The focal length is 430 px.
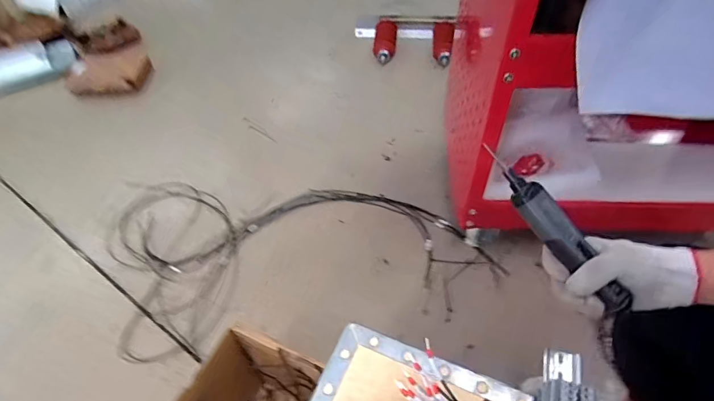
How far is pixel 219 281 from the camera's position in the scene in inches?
38.93

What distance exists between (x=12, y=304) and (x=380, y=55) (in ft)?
4.494

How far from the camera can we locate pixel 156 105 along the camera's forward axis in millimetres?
1612

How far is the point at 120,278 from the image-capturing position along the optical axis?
101.3cm

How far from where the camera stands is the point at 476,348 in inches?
34.35

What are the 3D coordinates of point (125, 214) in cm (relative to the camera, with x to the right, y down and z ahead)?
(-60.9, 3.7, 112.6)

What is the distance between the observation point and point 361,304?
942 millimetres

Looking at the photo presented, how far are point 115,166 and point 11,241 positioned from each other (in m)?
0.314

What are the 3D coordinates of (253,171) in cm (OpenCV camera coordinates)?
(-33.9, -9.6, 140.8)

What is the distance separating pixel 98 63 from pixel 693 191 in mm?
1923

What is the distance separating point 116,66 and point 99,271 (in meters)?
0.933

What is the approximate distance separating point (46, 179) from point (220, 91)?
597 mm

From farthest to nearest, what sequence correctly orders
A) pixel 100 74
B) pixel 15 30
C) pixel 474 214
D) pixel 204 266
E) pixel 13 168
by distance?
pixel 15 30 > pixel 100 74 > pixel 13 168 > pixel 204 266 > pixel 474 214

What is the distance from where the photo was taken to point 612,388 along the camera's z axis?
72.9 centimetres

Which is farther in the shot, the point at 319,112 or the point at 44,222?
the point at 319,112

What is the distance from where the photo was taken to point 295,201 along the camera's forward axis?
1.156 m

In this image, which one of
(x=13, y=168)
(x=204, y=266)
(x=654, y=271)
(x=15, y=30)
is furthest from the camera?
(x=15, y=30)

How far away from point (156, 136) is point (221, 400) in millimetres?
1093

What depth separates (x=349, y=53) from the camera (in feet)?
5.254

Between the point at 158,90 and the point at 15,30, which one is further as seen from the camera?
the point at 15,30

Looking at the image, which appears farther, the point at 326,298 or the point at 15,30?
the point at 15,30

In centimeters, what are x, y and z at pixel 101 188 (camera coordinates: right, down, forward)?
(-71.3, -3.3, 119.4)

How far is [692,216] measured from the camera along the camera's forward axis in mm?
897
